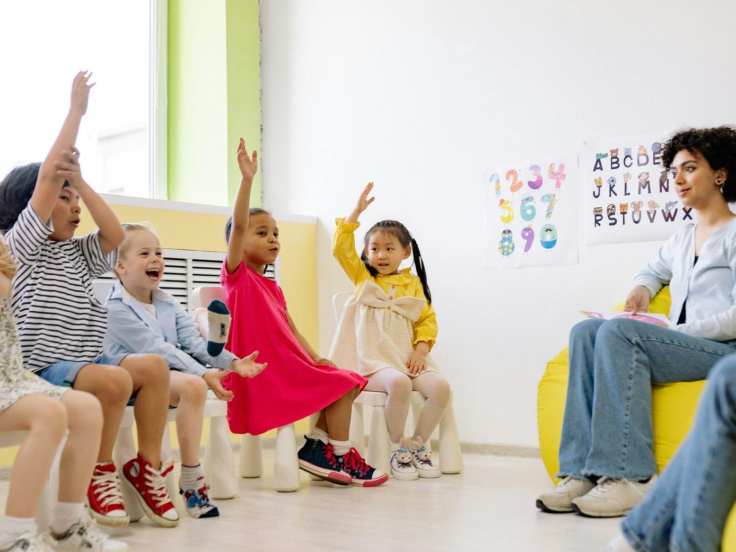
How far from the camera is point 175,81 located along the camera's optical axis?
417 cm

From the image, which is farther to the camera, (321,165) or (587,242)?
(321,165)

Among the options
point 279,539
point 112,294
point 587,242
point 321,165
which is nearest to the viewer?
point 279,539

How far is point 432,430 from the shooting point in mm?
2954

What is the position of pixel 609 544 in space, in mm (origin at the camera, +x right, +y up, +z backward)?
(377, -420, -1269)

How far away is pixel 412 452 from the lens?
290 cm

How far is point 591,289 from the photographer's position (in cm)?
312

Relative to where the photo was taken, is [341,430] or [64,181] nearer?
[64,181]

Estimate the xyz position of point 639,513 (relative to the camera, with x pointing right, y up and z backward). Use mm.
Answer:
(403, -351, -1200)

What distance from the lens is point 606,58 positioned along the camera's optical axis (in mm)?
3114

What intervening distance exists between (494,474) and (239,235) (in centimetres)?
120

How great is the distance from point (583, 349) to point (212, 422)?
114 cm

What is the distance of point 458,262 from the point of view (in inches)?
137

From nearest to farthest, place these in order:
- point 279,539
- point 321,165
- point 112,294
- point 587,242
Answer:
1. point 279,539
2. point 112,294
3. point 587,242
4. point 321,165

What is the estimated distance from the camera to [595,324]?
90.4 inches

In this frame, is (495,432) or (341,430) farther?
(495,432)

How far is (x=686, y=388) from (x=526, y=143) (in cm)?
145

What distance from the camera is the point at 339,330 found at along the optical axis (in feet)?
10.2

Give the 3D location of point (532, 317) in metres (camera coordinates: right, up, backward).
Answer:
(0.66, -0.17, -3.26)

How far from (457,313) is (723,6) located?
154cm

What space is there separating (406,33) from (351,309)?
4.52ft

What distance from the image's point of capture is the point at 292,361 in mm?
2690

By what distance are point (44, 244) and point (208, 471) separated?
33.7 inches
